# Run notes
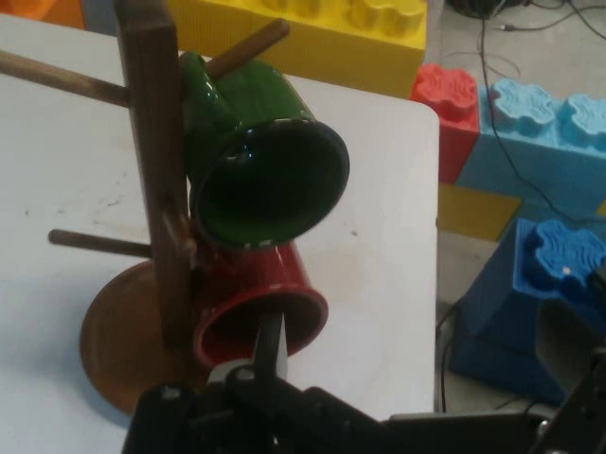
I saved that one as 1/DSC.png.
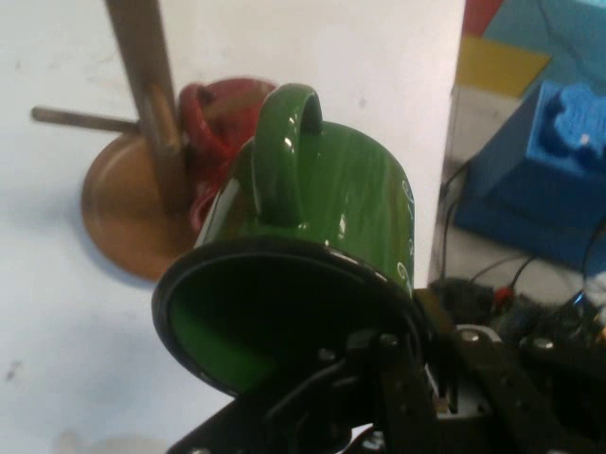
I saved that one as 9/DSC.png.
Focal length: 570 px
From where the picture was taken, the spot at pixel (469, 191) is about 1073 mm away.
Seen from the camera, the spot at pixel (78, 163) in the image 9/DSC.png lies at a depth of 478 mm.
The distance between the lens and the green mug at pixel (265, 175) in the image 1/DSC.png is 354 mm.
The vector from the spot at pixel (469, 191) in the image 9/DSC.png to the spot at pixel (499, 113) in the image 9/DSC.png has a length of 244 mm.
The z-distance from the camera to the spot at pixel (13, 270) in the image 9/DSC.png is 440 mm.
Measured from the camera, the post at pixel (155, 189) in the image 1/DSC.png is 304 mm away.
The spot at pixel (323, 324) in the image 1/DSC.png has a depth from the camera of 409 mm.
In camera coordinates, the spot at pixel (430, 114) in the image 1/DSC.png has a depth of 692 mm.
